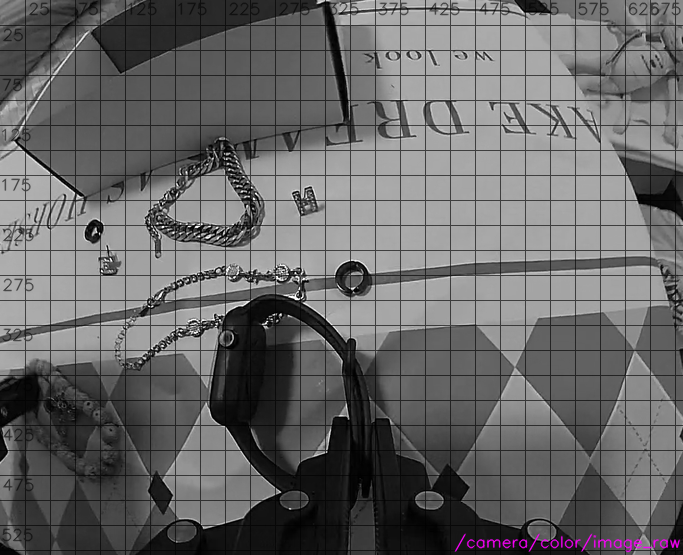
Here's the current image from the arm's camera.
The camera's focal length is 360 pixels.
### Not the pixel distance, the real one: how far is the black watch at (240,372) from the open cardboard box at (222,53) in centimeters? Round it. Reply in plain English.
Close to 13 cm.

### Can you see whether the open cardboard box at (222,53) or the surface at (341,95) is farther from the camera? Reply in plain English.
That would be the surface at (341,95).

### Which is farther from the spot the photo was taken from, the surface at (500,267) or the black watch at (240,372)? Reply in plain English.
The surface at (500,267), it's more distant.

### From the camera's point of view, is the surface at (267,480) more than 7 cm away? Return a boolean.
True

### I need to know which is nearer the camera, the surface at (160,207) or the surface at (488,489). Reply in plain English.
The nearer one is the surface at (488,489).

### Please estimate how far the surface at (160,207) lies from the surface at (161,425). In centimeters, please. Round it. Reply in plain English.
11 cm or so.

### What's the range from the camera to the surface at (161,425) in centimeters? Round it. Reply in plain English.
13 cm from the camera.

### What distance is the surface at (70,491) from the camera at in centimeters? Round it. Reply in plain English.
About 12 cm from the camera.

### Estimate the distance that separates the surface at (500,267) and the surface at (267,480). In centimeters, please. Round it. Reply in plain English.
About 12 cm.

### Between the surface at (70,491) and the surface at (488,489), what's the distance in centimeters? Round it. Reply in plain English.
About 20 cm.

